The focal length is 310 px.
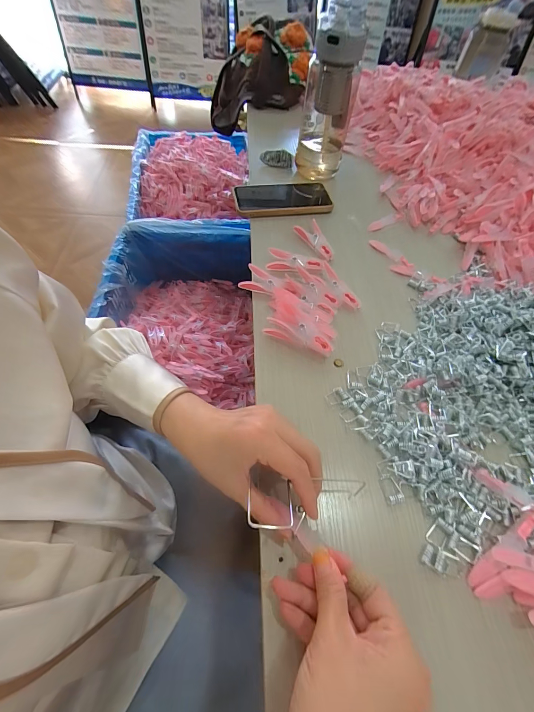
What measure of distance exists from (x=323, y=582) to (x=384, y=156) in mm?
680

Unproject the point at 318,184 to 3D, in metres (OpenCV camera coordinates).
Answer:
(0.090, -0.299, 0.540)

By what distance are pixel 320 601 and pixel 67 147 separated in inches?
106.14

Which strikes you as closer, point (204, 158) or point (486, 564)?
point (486, 564)

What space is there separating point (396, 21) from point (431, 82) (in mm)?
1916

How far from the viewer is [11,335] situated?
8.24 inches

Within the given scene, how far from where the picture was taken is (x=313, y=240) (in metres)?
0.446

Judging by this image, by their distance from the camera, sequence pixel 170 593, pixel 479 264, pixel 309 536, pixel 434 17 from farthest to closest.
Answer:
pixel 434 17 → pixel 479 264 → pixel 170 593 → pixel 309 536

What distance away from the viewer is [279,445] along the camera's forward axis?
23.5 cm

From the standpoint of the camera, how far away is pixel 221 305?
3.251 feet

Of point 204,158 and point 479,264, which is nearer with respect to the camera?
point 479,264

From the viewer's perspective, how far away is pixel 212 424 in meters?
0.264

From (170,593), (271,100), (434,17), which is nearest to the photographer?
(170,593)

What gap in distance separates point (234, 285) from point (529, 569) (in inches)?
40.71

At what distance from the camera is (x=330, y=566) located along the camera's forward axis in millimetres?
215

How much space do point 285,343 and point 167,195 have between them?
97.0 centimetres

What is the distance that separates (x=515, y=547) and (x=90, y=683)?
0.403 m

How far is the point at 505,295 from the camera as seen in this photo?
383 mm

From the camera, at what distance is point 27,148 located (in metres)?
1.937

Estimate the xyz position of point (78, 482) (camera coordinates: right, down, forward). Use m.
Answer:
(-0.134, 0.090, 0.219)

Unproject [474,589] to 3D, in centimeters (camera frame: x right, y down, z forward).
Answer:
(16.2, 18.2, 24.1)

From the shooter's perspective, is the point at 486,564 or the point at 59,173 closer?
the point at 486,564

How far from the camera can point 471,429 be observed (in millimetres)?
303
